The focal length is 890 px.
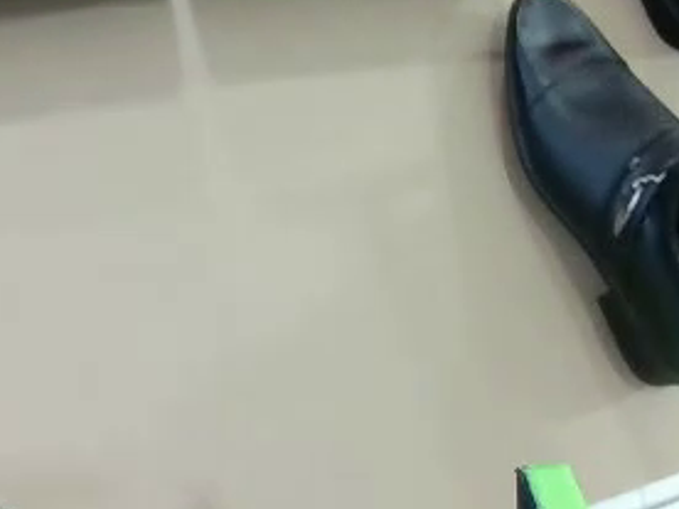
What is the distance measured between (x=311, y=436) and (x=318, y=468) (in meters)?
0.02

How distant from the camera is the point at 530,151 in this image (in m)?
0.56

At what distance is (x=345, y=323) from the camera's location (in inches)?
20.69

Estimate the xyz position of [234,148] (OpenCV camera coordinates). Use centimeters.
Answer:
(-6.2, -6.4, 53.4)

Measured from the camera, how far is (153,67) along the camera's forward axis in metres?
0.53

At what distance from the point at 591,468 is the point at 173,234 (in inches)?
11.70

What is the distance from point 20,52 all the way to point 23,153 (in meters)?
0.07

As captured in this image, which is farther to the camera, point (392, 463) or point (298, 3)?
point (298, 3)

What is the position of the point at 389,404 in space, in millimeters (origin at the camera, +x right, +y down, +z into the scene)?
(30, 88, 520)

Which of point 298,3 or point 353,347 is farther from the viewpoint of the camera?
point 298,3

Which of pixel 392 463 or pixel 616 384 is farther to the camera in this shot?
pixel 616 384

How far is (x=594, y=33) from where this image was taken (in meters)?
0.57

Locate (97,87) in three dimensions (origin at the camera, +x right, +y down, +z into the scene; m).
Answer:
(-0.146, -0.102, 0.522)

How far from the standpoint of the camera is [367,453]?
0.51 meters

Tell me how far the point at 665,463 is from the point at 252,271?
299 mm

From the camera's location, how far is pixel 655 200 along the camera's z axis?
0.49 metres

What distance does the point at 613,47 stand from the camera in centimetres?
62.8

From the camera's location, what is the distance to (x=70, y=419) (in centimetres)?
47.1

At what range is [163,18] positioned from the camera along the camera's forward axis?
1.781 ft

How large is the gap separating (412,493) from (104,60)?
1.046ft

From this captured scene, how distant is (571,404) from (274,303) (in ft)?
0.66
